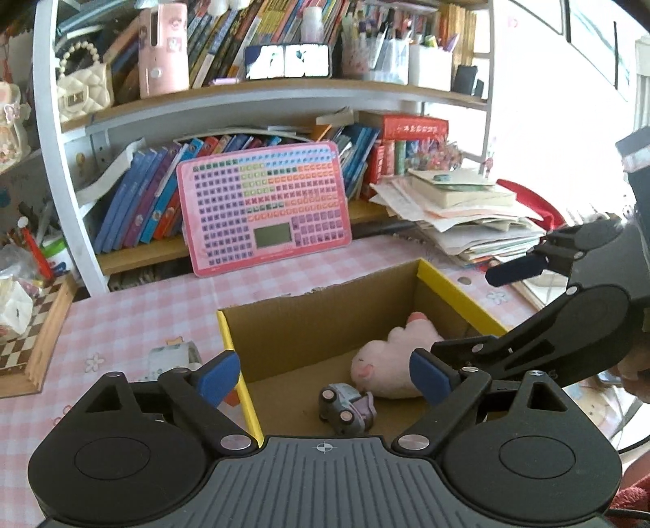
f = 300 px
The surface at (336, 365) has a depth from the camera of 37.0cm.
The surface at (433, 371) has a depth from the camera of 10.9cm.
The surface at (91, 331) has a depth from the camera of 39.9cm.
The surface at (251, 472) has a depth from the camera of 5.0cm.
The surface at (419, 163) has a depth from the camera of 69.1cm.
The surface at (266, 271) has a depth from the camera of 55.0cm.
